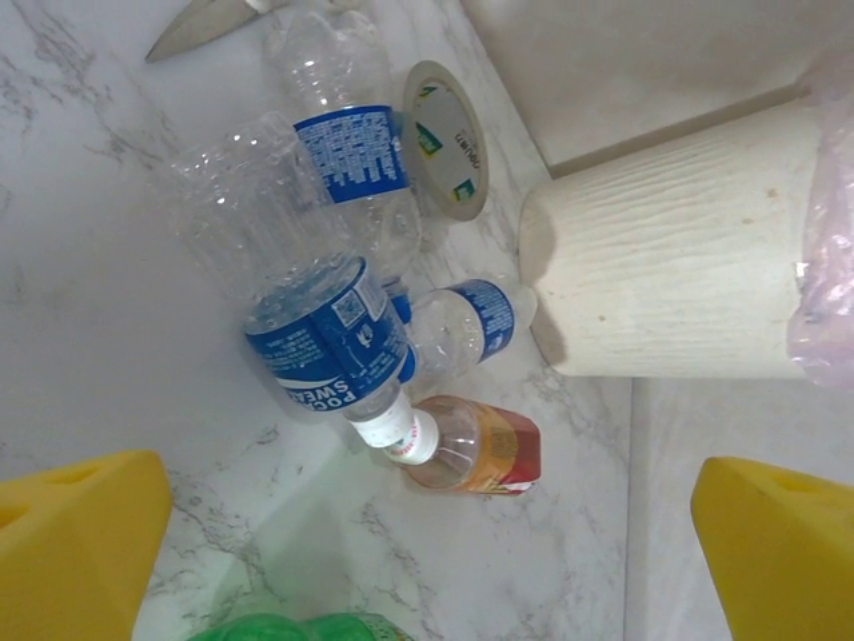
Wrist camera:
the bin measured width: 23.0 cm
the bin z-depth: 43.2 cm
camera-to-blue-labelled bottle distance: 21.3 cm
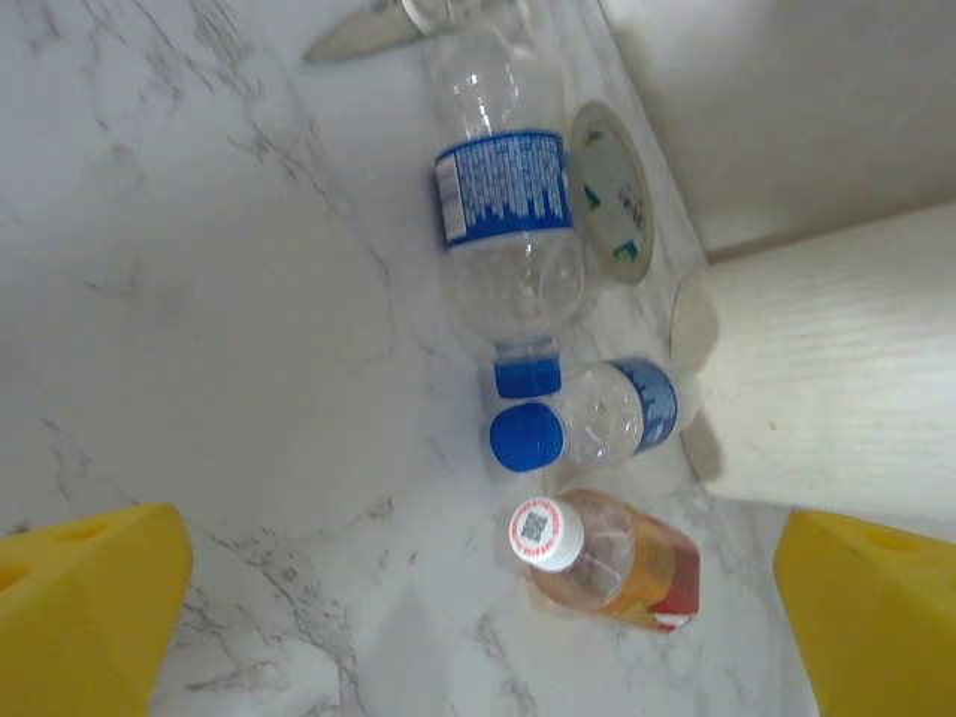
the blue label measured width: 5.4 cm
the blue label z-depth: 23.8 cm
